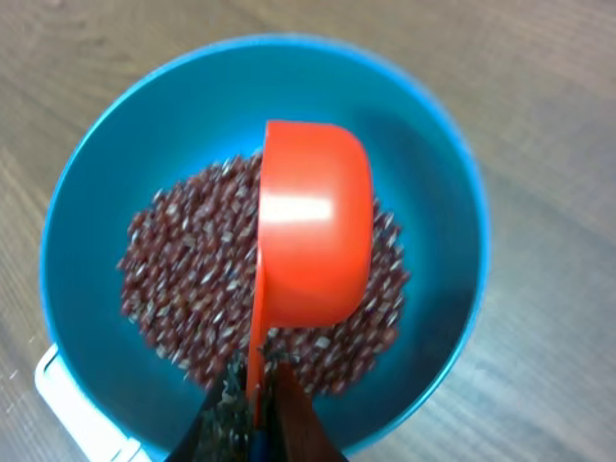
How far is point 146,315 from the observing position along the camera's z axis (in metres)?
0.183

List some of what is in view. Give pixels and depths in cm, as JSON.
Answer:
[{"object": "orange scoop", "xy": [309, 244], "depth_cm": 10.2}]

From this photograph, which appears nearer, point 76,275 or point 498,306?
point 76,275

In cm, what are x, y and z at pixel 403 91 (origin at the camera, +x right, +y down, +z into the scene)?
(3.6, -5.4, 16.4)

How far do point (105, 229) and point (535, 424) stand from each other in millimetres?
230

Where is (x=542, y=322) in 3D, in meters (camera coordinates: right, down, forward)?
(0.123, 0.049, 0.232)

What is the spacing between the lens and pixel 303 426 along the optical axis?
0.208ft

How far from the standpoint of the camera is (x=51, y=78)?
0.314m

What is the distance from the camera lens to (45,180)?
28.4 cm

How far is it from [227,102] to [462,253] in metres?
0.126

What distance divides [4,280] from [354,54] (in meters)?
0.263

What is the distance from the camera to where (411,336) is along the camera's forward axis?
17.5 cm

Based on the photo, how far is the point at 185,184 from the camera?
217mm

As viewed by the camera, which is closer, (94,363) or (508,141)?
(94,363)

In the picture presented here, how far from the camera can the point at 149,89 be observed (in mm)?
177

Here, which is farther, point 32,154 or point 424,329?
point 32,154

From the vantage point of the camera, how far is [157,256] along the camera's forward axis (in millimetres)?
195

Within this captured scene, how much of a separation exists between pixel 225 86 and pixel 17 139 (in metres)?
0.212
